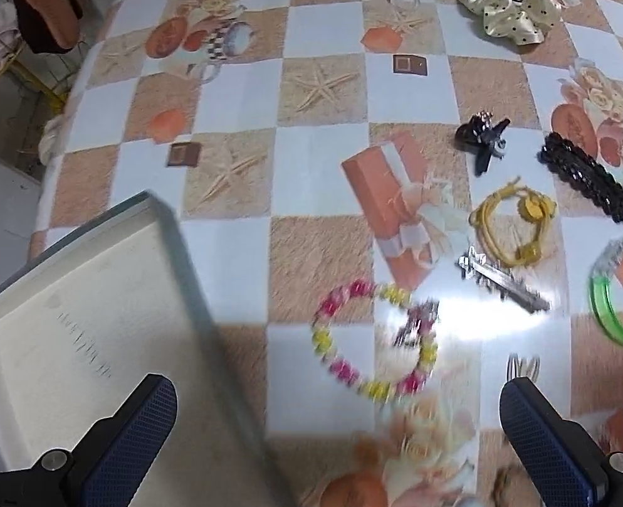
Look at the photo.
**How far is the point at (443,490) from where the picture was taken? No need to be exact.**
19 cm

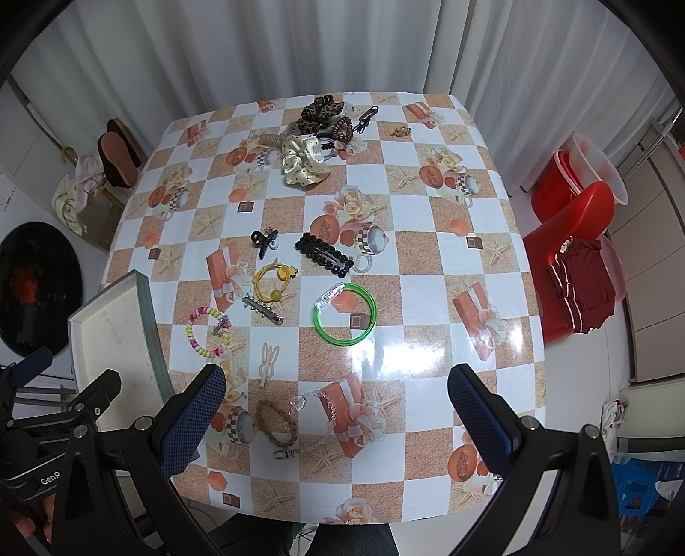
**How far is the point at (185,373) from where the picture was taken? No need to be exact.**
31 cm

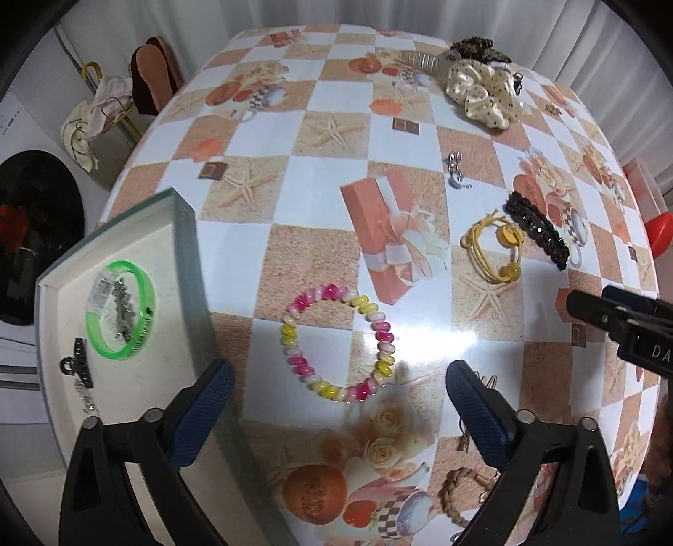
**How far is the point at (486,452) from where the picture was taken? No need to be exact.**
6 cm

